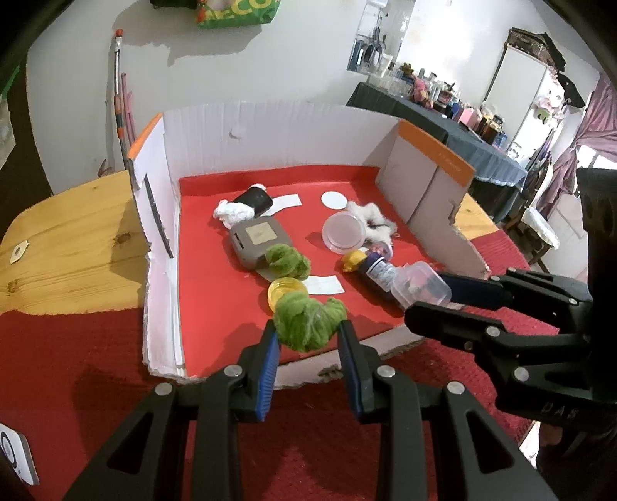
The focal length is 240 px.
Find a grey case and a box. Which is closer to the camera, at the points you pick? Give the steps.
Grey case: at (256, 240), depth ≈ 19.5 cm
Box: at (270, 142), depth ≈ 23.1 cm
Compare the depths: 19.5 < 23.1
Closer: grey case
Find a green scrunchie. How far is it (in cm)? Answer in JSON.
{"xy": [309, 321], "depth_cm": 10.7}
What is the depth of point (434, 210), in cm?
23.6
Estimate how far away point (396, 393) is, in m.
0.065
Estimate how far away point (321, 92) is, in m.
1.001
